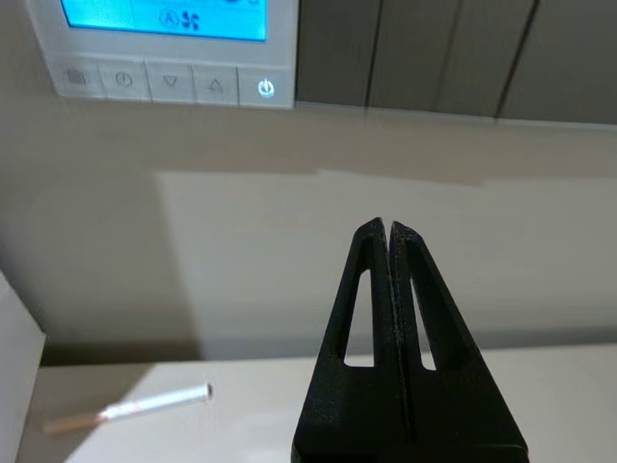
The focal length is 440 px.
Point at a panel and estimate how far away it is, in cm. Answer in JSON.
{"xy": [282, 40], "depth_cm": 15.5}
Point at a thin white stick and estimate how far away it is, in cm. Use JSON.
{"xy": [135, 407], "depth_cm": 24.9}
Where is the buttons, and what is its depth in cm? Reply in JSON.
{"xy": [167, 83], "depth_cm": 16.0}
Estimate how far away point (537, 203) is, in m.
0.25
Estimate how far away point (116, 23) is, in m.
0.14
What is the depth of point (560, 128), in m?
0.21
